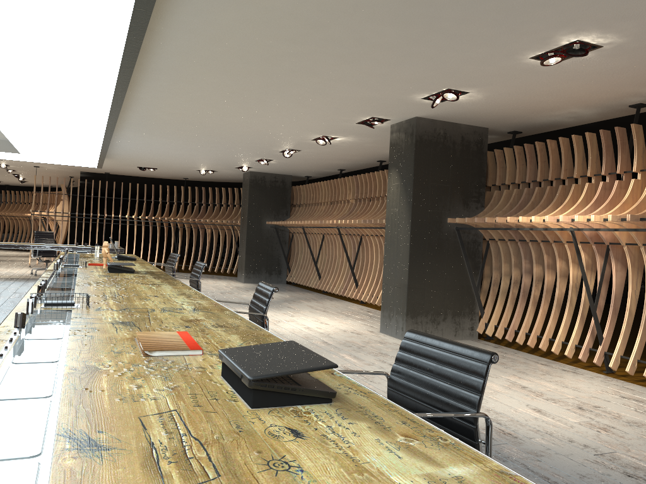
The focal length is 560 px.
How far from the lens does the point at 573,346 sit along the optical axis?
598 cm

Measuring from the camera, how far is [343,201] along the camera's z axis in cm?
1197

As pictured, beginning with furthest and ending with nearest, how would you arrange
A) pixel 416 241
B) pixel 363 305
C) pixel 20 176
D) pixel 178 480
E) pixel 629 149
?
pixel 20 176 > pixel 363 305 > pixel 416 241 > pixel 629 149 > pixel 178 480

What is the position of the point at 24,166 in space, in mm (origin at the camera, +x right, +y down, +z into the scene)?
(-8288, -1846, 15552)

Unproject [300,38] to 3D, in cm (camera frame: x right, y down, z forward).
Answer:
(-18, -153, 440)

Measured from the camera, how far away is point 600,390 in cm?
493

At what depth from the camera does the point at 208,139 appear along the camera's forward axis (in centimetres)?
946

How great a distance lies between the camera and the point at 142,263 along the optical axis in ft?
24.5

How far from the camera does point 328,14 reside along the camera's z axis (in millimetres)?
3916

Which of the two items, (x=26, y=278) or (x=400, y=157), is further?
(x=26, y=278)

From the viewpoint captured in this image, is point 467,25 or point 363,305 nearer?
point 467,25

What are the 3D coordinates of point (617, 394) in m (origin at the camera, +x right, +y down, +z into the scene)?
(2.54, 1.40, 4.81)

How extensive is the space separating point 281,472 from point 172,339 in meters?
1.25

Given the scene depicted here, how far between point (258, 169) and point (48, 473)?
12.5m

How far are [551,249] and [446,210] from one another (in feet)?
4.34

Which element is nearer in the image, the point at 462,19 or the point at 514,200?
the point at 462,19

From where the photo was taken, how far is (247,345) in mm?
2326

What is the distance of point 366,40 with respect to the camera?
4.37 meters

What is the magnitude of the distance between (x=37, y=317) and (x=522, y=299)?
18.6 ft

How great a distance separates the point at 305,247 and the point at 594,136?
8568mm

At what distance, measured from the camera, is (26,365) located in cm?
179

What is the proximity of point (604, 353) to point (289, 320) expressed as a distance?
411cm

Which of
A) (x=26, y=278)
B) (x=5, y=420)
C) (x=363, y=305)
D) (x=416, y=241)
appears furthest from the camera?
(x=26, y=278)
